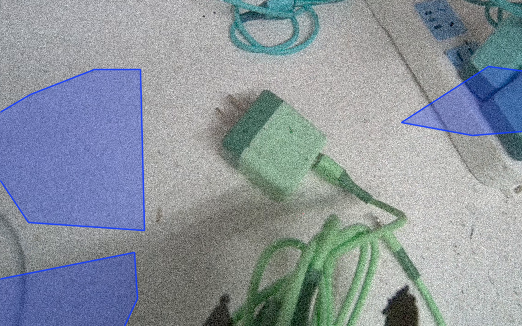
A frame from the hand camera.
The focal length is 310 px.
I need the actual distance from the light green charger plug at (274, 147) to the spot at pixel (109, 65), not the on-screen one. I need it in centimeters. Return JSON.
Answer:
{"result_cm": 11}
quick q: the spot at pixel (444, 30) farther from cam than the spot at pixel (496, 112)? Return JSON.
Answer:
{"result": true}
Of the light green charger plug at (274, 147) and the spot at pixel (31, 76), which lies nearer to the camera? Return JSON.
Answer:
{"result": "light green charger plug at (274, 147)"}
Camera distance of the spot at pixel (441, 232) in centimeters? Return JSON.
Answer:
{"result_cm": 18}
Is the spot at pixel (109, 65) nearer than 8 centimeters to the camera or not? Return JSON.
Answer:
{"result": false}
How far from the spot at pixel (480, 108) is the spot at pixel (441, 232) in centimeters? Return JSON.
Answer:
{"result_cm": 8}
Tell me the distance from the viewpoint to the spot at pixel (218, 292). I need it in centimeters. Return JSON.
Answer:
{"result_cm": 16}
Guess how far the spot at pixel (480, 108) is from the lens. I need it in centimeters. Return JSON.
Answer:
{"result_cm": 18}
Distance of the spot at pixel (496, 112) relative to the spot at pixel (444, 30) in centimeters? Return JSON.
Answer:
{"result_cm": 7}
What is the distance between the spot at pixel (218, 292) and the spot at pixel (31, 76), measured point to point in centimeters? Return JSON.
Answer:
{"result_cm": 15}
